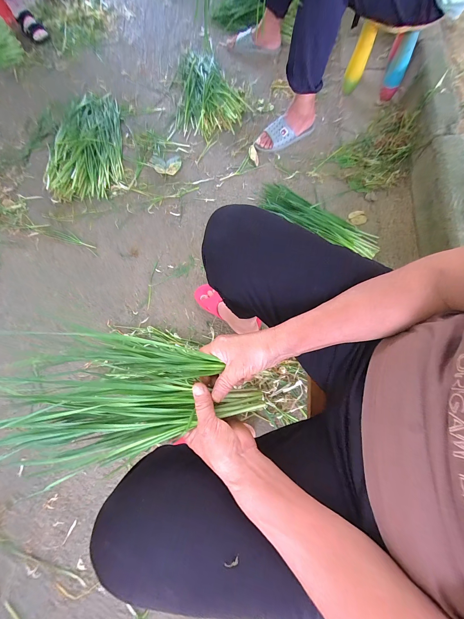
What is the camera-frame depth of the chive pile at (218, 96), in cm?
96.3
